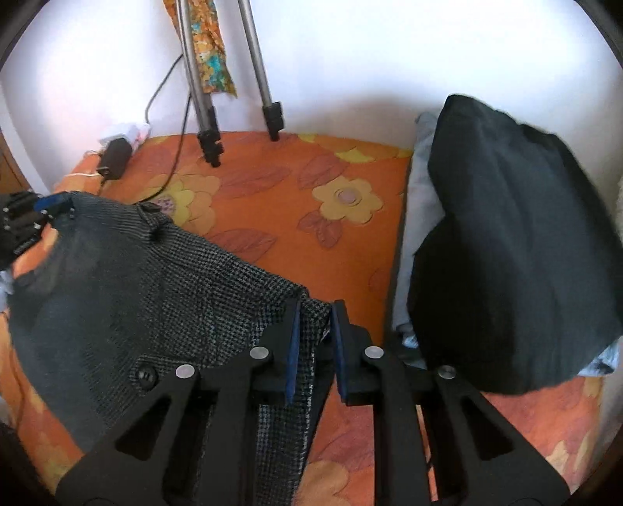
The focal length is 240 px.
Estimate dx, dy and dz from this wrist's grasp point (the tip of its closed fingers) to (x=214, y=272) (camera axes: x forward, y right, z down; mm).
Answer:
(13, -61, -22)

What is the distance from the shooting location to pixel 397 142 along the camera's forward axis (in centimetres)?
27.3

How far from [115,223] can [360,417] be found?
0.249 metres

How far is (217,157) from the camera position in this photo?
26.5cm

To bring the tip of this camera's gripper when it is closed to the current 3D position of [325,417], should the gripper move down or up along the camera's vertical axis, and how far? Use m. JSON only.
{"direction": "down", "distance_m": 0.071}

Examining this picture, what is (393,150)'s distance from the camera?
0.283 metres

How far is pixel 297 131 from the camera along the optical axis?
299mm

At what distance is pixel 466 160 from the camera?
108 mm

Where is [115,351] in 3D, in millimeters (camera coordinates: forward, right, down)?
(115, -136, 71)

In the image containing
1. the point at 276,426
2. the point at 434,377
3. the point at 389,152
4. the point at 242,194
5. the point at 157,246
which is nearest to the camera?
the point at 434,377

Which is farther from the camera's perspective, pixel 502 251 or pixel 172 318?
pixel 172 318

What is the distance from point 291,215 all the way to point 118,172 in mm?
315

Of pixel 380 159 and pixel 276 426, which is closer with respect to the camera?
pixel 276 426

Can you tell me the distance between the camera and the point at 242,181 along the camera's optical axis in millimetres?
258

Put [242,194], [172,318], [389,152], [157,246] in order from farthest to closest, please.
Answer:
[389,152] → [242,194] → [157,246] → [172,318]

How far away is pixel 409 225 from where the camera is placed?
17.3cm

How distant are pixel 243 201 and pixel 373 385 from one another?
0.215 meters

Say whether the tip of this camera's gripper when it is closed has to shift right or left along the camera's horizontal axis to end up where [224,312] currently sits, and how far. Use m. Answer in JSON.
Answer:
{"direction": "left", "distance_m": 0.053}

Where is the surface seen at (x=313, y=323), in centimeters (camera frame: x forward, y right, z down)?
(11.4, 0.1, 3.6)

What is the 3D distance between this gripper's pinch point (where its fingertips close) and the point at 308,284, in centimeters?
5.8

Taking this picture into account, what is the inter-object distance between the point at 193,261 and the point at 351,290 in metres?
0.116

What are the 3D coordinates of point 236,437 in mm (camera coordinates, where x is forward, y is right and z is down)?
(41, -17, 43)

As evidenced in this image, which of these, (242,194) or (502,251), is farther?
(242,194)

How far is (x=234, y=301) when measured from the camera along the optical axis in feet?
0.443

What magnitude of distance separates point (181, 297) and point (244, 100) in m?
0.265

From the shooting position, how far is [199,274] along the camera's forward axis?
14.2cm

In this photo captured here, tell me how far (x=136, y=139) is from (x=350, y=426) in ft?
1.597
